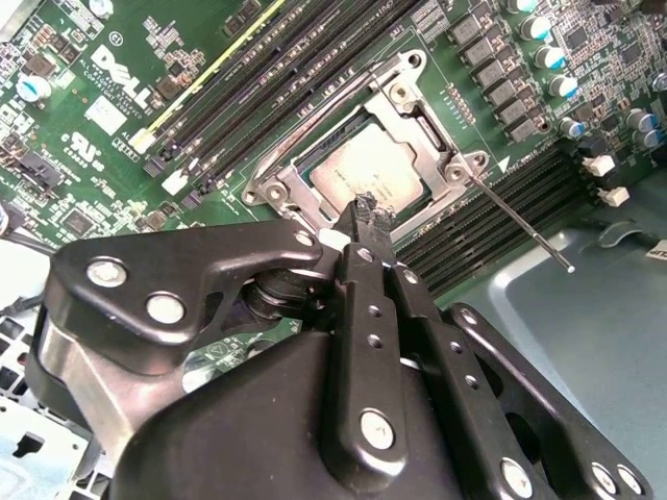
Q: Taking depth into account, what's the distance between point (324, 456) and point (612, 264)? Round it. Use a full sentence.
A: The segment joining point (324, 456) and point (612, 264) has a length of 18 cm.
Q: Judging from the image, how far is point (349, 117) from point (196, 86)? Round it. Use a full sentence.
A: Point (349, 117) and point (196, 86) sit about 6 cm from each other.
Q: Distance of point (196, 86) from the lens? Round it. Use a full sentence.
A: The camera is separated from point (196, 86) by 17 cm.
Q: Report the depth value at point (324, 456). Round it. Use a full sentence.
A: Point (324, 456) lies at roughly 7 cm from the camera.
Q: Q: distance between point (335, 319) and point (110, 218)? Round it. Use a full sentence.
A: The Euclidean distance from point (335, 319) to point (110, 218) measures 15 cm.
